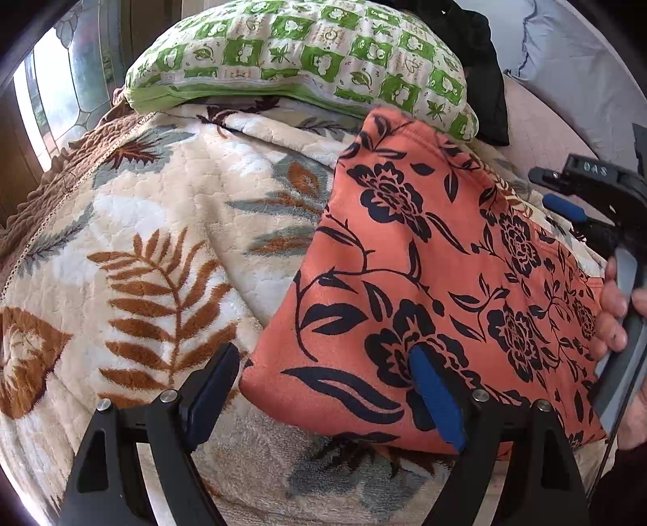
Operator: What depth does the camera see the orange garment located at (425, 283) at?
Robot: 14.6 centimetres
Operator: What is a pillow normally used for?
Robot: Resting the head while sleeping
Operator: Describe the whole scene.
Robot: A folded orange-red cloth lies on a soft blanket, with pillows and some black fabric behind it. Black gripper arms reach in from the bottom edge, and a hand holds a similar gripping device on the right.
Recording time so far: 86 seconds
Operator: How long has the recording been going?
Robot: 86 seconds
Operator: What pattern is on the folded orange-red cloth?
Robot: Black flowers and leafy vines
